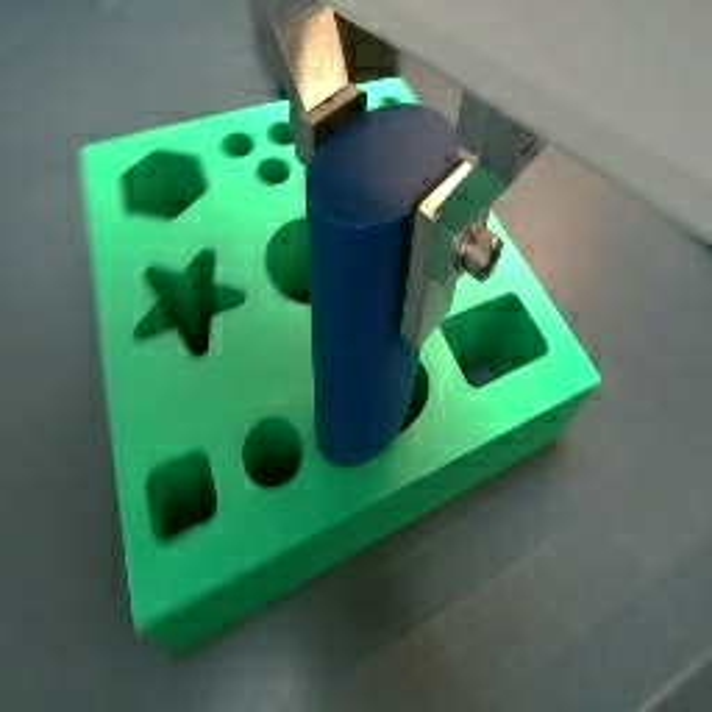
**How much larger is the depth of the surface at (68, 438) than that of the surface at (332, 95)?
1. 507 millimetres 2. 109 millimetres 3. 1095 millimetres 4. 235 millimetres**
2

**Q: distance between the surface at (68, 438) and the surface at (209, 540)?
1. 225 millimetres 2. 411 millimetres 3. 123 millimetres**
3

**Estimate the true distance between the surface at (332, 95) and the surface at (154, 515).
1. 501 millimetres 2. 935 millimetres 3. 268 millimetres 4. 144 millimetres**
4

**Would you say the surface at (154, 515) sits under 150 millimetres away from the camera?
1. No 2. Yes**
1

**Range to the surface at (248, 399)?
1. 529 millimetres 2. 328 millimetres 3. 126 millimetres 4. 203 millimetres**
4

